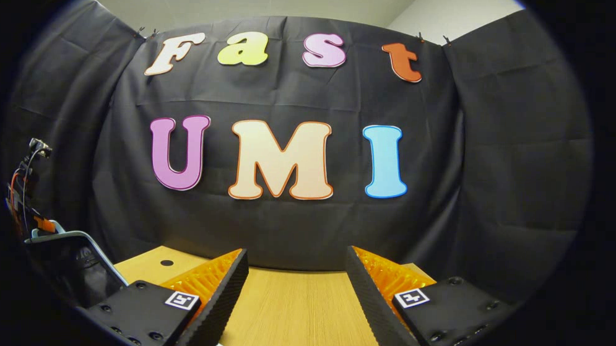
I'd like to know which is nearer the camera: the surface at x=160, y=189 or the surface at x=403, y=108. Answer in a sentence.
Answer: Measured from the camera, the closer of the surface at x=160, y=189 and the surface at x=403, y=108 is the surface at x=160, y=189.
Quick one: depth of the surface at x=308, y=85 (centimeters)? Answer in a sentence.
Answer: The z-distance from the camera to the surface at x=308, y=85 is 70.3 cm.
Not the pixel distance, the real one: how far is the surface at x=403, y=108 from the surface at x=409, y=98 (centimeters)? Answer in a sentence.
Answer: The actual distance between the surface at x=403, y=108 and the surface at x=409, y=98 is close to 6.9 cm.
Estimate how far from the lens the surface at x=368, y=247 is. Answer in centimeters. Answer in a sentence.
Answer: The z-distance from the camera to the surface at x=368, y=247 is 69.7 cm.
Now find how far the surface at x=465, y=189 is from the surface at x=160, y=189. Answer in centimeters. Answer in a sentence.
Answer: From the surface at x=160, y=189 to the surface at x=465, y=189 it is 133.9 cm.
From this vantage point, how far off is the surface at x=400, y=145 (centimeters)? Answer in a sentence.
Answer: The image puts the surface at x=400, y=145 at a depth of 71.8 cm.
